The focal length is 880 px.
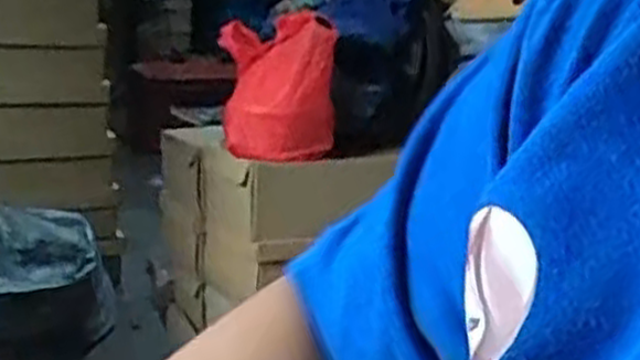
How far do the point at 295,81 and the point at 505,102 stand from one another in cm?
88.0

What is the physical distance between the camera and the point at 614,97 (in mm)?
195

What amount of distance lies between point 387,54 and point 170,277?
0.61m

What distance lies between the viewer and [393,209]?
0.941ft

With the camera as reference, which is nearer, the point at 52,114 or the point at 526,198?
the point at 526,198

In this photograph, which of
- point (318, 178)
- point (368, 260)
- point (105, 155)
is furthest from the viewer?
point (105, 155)

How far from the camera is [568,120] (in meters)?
0.20

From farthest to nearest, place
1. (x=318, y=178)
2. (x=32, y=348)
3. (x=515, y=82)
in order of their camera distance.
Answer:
(x=32, y=348) → (x=318, y=178) → (x=515, y=82)

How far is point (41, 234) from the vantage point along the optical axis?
1.65 meters

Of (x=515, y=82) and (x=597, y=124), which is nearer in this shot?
(x=597, y=124)

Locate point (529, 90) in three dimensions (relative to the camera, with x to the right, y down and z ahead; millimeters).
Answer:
(54, -23, 231)

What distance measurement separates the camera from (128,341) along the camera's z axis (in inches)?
69.37

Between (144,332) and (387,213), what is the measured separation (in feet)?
5.14

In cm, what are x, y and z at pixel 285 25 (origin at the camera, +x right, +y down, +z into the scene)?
(-4.3, -19.2, 110.8)

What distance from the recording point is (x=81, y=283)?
1.68m

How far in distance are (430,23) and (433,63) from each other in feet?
0.20

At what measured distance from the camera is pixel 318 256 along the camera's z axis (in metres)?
0.34

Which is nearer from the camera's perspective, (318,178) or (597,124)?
(597,124)

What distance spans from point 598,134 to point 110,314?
1613 mm

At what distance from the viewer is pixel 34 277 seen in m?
1.61

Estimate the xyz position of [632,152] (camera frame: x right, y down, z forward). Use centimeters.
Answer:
(6.8, -0.6, 19.3)

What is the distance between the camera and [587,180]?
19.5 centimetres

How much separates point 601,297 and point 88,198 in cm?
200.8
